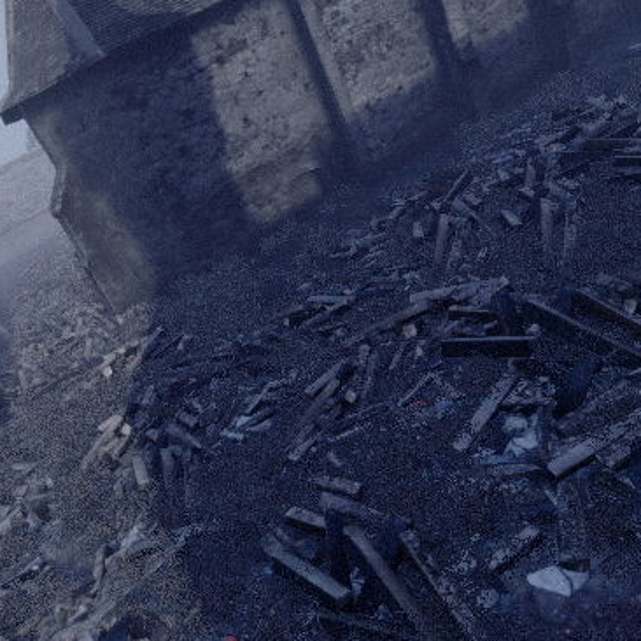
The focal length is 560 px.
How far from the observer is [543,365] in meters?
7.37

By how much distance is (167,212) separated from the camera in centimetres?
1774

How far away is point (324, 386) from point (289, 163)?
38.7 feet

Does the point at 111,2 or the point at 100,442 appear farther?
the point at 111,2

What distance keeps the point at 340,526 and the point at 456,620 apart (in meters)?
1.52

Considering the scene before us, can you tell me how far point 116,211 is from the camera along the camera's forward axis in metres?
18.0

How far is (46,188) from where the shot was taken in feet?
204

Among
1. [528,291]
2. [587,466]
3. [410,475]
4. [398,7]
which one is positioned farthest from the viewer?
[398,7]

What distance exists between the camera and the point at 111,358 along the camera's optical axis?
13636mm

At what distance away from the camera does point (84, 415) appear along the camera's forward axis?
481 inches

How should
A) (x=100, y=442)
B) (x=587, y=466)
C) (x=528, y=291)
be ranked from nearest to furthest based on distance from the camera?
(x=587, y=466) < (x=528, y=291) < (x=100, y=442)

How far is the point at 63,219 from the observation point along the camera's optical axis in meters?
17.5

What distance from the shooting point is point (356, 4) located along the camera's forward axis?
59.8ft

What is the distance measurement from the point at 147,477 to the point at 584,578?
6.21 m

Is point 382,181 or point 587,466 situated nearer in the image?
point 587,466

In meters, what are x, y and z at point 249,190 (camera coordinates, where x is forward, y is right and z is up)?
(18.47, -2.39, 4.24)

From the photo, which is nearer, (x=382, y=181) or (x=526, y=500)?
(x=526, y=500)

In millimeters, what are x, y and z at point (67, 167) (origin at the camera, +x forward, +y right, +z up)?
(17551, -8116, 4861)

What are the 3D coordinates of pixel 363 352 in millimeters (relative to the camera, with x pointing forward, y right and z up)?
(9189, 663, -545)

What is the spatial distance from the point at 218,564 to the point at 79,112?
48.6ft

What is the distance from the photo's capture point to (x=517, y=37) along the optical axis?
69.8 feet

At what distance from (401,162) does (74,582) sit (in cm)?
1686

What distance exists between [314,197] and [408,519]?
15655mm
